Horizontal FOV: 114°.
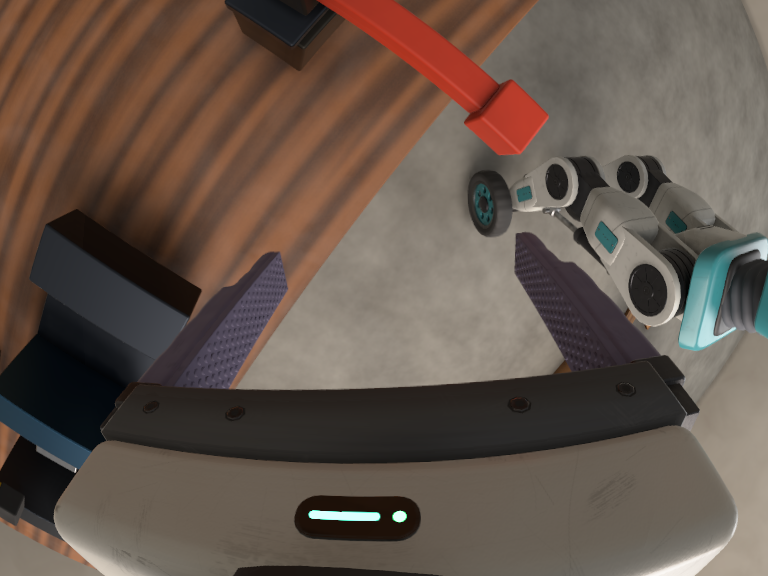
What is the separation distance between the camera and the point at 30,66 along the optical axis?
7.58 inches

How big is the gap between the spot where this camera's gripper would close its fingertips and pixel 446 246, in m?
1.097

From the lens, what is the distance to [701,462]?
0.045m

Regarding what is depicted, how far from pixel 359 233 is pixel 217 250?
893mm

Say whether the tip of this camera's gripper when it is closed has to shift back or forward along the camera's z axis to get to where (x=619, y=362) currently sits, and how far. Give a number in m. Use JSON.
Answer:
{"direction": "back", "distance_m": 0.117}

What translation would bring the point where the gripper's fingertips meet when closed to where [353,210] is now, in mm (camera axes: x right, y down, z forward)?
(-34, -52, 117)

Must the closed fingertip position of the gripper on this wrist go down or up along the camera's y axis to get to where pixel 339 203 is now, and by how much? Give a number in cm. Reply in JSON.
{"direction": "up", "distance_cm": 5.7}

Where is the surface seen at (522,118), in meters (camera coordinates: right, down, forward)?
(0.067, -0.082, 0.165)

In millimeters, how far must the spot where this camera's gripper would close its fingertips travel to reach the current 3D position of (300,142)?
152

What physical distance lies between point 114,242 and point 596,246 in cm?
80.0

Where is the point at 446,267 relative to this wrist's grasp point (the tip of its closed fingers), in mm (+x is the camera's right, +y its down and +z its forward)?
(208, -56, 1103)

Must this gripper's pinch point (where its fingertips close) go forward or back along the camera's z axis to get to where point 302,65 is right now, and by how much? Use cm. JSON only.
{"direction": "forward", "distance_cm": 3.8}

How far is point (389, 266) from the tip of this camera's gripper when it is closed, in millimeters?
1051

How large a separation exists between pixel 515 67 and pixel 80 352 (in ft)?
4.380

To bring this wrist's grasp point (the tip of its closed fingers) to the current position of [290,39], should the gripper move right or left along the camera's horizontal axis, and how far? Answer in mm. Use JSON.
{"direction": "left", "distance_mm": 58}

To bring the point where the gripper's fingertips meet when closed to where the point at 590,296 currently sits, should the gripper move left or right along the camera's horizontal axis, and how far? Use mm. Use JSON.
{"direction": "right", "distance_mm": 66}

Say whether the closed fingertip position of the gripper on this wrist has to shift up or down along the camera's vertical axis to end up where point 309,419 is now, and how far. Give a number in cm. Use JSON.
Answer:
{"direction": "down", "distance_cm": 4.1}

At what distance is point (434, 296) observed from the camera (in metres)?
1.345

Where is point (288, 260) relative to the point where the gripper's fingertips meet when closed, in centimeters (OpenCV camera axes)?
(-9.1, -1.0, 12.0)

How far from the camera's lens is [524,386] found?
7.4 cm
